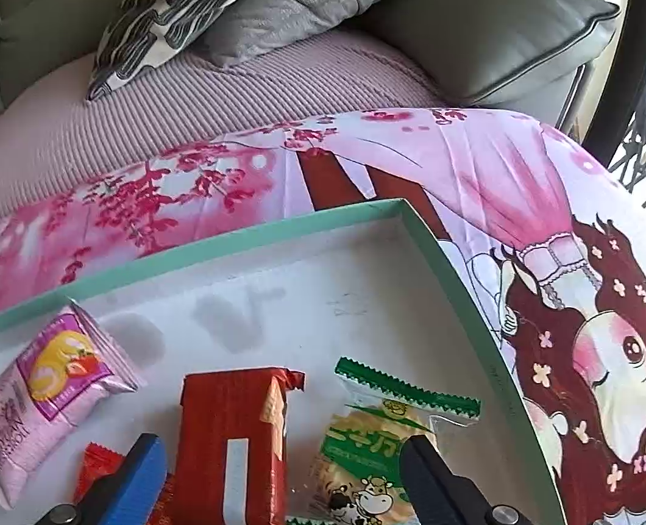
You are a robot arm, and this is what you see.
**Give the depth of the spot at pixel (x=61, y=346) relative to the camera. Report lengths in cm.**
about 13.8 cm

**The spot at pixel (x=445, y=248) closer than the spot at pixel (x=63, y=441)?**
no

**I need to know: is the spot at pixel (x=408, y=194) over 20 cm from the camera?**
yes

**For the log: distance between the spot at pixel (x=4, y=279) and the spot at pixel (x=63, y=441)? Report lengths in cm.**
about 15.6 cm

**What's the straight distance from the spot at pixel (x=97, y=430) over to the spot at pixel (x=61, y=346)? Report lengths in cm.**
about 4.7 cm

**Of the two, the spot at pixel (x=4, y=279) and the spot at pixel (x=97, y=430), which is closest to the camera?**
the spot at pixel (x=97, y=430)

